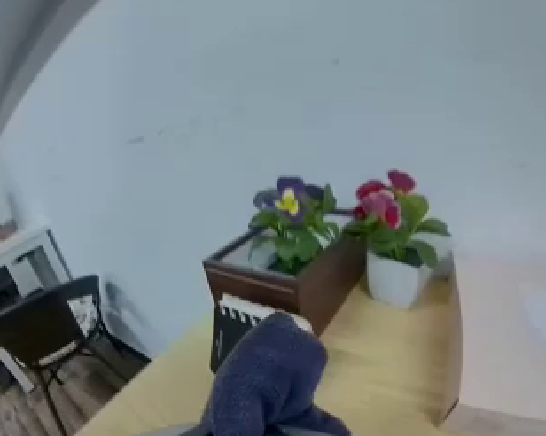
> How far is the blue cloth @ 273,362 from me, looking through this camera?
9.1cm
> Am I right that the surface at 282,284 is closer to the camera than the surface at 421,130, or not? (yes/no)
yes
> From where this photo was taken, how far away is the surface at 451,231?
33.8cm
